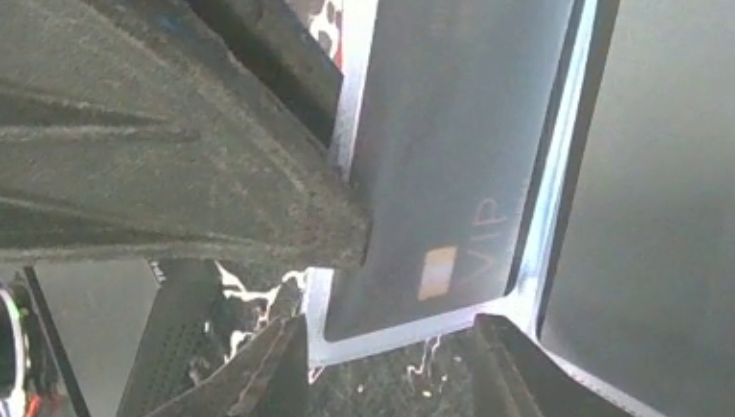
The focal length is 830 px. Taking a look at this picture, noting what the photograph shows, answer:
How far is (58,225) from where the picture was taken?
13.6 cm

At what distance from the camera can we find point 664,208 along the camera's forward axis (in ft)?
0.47

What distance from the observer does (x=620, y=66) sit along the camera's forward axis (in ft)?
0.48

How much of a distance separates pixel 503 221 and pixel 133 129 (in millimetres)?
76

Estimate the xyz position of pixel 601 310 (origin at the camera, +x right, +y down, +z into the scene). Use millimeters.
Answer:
(44, 19, 155)

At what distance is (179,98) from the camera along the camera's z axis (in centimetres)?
12.2

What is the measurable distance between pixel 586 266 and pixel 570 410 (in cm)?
6.6

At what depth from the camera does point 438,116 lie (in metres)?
0.15

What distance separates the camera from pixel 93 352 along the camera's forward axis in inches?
13.59

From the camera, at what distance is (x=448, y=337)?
211 millimetres

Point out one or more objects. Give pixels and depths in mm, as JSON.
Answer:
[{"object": "credit card", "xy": [457, 79], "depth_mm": 146}]

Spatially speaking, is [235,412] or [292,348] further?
[292,348]

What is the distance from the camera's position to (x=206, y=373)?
0.32m

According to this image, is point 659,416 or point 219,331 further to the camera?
point 219,331

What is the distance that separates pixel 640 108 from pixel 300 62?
60 millimetres

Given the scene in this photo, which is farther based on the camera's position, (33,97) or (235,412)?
(33,97)

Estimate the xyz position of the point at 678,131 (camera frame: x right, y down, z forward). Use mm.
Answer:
(53, -13, 139)

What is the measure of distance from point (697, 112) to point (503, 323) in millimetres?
48
